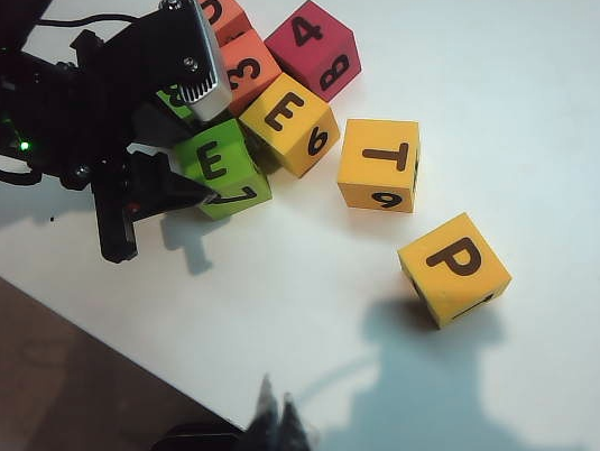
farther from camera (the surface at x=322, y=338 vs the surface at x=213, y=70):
surface at x=322, y=338
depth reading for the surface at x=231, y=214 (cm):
41.5
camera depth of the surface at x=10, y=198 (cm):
47.5
